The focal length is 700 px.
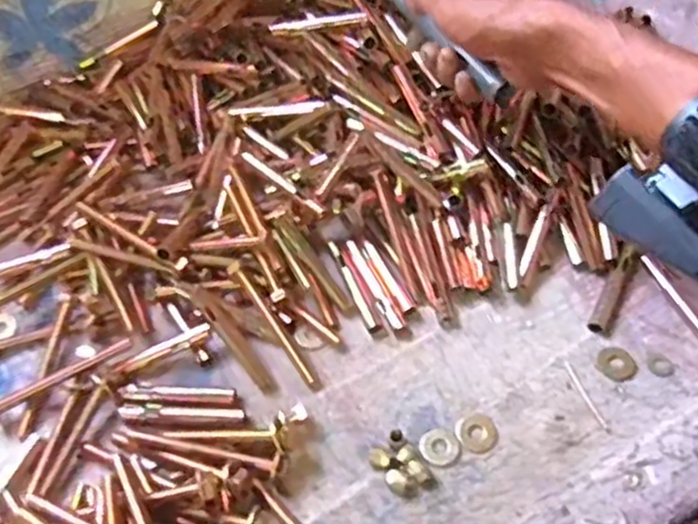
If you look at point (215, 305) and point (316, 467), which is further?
point (215, 305)

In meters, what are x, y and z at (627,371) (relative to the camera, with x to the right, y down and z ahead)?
(0.190, 0.075, 0.477)

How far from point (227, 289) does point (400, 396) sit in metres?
0.150

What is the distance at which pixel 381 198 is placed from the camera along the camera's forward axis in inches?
20.84

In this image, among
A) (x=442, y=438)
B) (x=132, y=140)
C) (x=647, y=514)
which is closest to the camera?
(x=647, y=514)

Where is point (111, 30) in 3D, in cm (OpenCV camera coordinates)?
(-23.0, -22.5, 67.7)

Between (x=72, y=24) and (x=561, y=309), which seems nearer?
(x=561, y=309)

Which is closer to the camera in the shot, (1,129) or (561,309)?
(561,309)

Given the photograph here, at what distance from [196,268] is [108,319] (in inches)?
2.97

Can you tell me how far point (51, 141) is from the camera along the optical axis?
0.628m

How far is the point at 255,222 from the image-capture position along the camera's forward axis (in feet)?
1.742

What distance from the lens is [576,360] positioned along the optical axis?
0.485 metres

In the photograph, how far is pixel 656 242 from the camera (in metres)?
0.364

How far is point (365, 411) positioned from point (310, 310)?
87 mm

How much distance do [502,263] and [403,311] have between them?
0.083 metres

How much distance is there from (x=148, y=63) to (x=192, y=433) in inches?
13.95

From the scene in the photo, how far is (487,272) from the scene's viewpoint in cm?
51.7

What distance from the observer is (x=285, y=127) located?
0.609m

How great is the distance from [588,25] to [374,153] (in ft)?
0.632

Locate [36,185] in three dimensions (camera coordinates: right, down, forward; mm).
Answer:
(-272, -67, 608)

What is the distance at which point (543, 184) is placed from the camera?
0.547 metres

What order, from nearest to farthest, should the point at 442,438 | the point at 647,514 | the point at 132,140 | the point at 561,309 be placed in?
1. the point at 647,514
2. the point at 442,438
3. the point at 561,309
4. the point at 132,140

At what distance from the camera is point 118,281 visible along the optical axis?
0.527 metres
